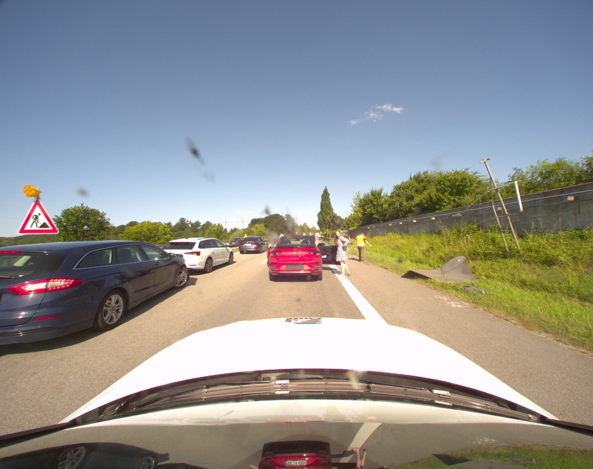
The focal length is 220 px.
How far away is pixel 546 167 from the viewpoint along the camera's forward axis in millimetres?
8587

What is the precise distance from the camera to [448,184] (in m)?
15.1

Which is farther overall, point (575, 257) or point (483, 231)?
point (483, 231)

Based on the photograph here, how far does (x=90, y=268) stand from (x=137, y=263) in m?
1.12

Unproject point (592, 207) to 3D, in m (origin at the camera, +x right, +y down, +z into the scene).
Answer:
(8.78, -0.75, 6.67)

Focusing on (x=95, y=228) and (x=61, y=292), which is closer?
(x=61, y=292)

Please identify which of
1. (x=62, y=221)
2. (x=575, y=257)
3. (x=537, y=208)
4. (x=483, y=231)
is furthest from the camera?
(x=62, y=221)

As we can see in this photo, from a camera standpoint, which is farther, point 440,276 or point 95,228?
point 95,228

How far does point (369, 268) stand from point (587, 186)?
7.14 metres

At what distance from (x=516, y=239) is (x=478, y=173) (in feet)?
33.5

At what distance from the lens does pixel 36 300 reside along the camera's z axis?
282 centimetres

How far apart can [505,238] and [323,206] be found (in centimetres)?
5595

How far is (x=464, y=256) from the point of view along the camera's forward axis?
32.2ft

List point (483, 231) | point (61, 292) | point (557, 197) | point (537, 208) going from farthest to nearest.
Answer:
1. point (483, 231)
2. point (537, 208)
3. point (557, 197)
4. point (61, 292)

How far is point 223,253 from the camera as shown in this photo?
10806 millimetres

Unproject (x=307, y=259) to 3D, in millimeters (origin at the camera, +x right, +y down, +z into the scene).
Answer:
(207, 801, 6965)

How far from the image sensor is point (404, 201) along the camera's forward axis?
21316 mm

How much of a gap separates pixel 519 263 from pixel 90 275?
11.0m

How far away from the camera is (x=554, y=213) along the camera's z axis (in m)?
7.71

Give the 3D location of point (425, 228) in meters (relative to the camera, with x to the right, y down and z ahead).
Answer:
(9.03, -0.35, 15.99)

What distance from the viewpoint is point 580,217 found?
274 inches

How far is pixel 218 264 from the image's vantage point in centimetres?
1011

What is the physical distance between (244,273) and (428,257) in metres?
9.06
